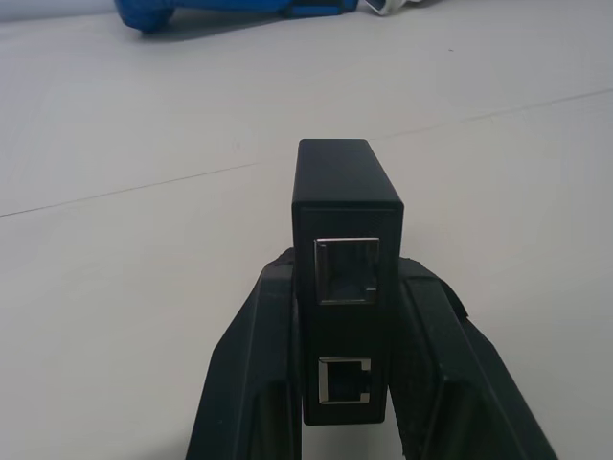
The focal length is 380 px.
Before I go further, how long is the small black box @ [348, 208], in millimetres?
~69mm
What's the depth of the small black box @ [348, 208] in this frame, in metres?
~0.067m
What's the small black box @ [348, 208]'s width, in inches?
~0.8in
